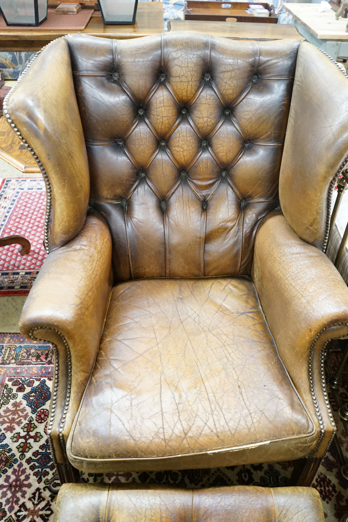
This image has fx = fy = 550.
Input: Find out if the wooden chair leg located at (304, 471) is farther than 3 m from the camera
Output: nope
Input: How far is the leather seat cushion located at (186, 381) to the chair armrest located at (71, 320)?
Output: approximately 0.32 m
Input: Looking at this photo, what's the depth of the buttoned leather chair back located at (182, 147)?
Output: approximately 1.57 m
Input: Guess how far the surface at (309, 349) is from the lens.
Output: approximately 1.31 m
